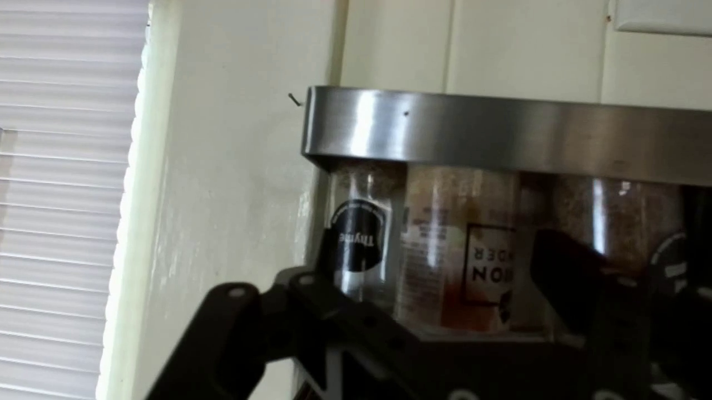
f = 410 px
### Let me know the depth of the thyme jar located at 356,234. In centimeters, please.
roughly 17.9 centimeters

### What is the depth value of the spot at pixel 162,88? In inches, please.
roughly 13.6 inches

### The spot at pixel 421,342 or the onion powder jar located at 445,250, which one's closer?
the spot at pixel 421,342

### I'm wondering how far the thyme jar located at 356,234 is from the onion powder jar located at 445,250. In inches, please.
roughly 1.9 inches

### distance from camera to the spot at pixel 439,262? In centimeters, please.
roughly 14.3 centimeters

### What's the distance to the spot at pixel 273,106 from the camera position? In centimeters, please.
roughly 21.6 centimeters

